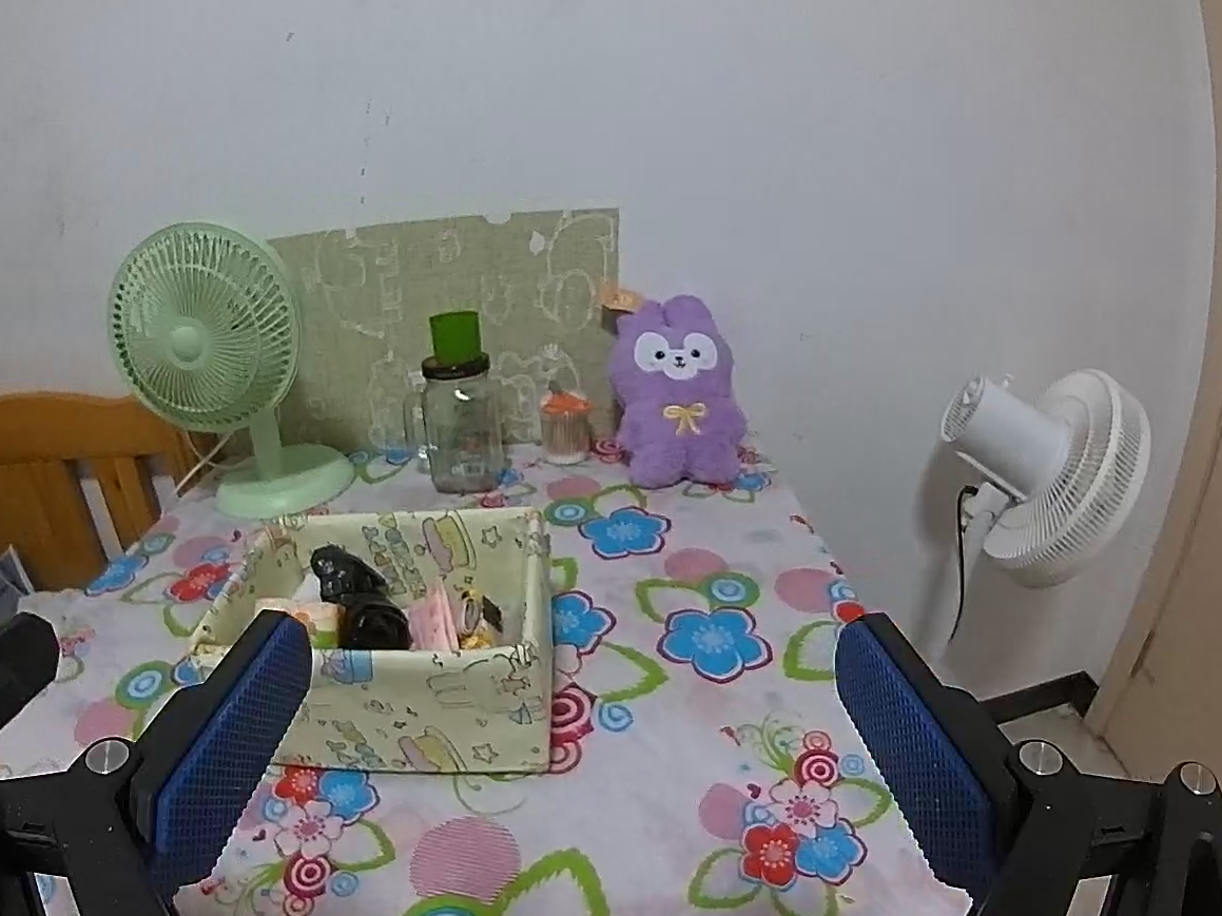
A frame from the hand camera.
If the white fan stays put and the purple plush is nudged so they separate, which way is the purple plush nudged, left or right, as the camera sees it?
Left.

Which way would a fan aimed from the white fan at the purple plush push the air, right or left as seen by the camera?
Left.

